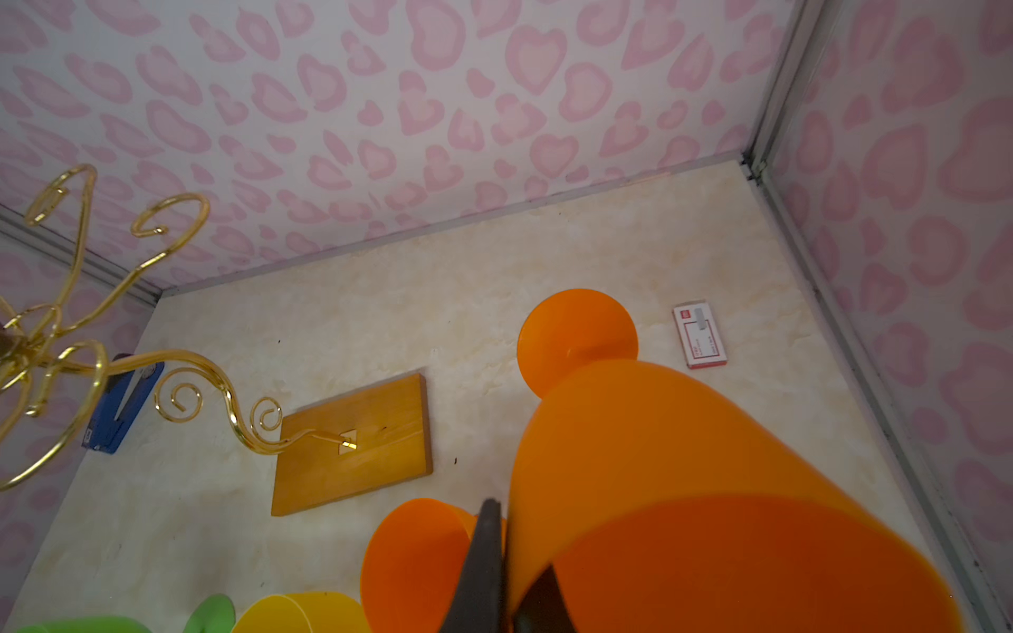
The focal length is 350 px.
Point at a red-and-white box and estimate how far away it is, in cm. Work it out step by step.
Pixel: (694, 319)
Endpoints: (691, 302), (708, 366)
Size in the image = sqrt((708 - 691)^2 + (366 - 302)^2) = 66 px
Actual size ≈ 7.4 cm
Distance from the camera = focal length * actual size / size in the image = 350 * 7.4 / 66 = 39.2 cm
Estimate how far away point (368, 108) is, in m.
0.47
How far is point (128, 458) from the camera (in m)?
0.57
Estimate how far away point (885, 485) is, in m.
0.32
